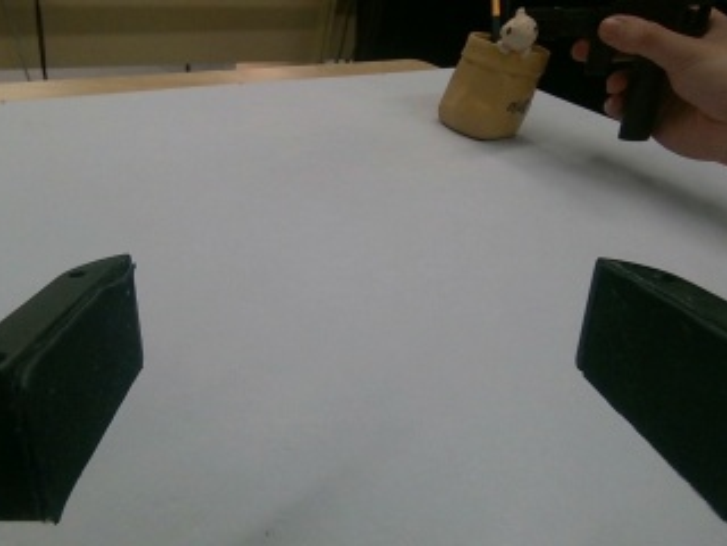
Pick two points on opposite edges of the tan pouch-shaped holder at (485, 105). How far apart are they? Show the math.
Real span ≈ 7.1 cm
Edge pixels: (455, 71), (529, 101)
Apparent span = √((529 − 455)² + (101 − 71)²) = 80 px
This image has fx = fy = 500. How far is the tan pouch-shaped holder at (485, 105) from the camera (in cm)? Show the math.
Distance = focal length × real span ÷ apparent span = 500 × 7.1 ÷ 80 = 44.4 cm
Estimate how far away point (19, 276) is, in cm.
20.9
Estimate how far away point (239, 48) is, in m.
1.734
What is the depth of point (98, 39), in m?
1.435
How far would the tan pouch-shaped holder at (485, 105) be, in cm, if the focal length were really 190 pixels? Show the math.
Distance = focal length × real span ÷ apparent span = 190 × 7.1 ÷ 80 = 16.9 cm
